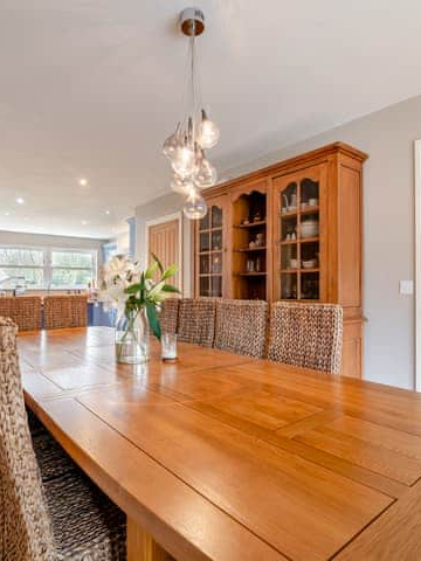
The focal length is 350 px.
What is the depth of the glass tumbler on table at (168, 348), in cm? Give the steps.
Edges: (168, 332), (168, 361)
Real size ≈ 13.7 cm
Size in the image = 361 - 332 = 29 px
Distance from the camera = focal length × real size / size in the image = 350 × 13.7 / 29 = 165.3 cm
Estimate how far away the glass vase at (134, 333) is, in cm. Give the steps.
Edges: (133, 310), (133, 364)
Real size ≈ 24.8 cm
Size in the image = 364 - 310 = 54 px
Distance from the camera = focal length × real size / size in the image = 350 × 24.8 / 54 = 160.7 cm
